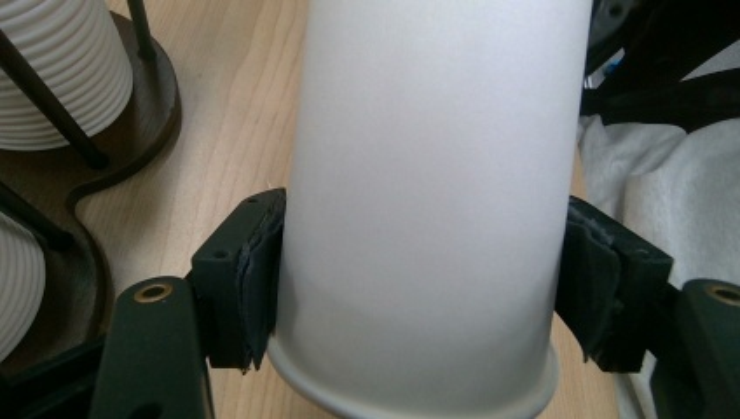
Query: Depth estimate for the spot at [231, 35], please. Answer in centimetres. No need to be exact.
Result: 23 centimetres
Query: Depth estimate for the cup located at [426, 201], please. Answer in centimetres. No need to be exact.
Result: 6 centimetres
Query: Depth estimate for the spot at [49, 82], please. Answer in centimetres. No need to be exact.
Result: 14 centimetres
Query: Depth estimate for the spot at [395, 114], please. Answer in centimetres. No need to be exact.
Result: 6 centimetres
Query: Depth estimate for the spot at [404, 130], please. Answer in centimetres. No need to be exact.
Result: 6 centimetres
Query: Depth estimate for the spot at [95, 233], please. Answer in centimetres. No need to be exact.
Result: 17 centimetres
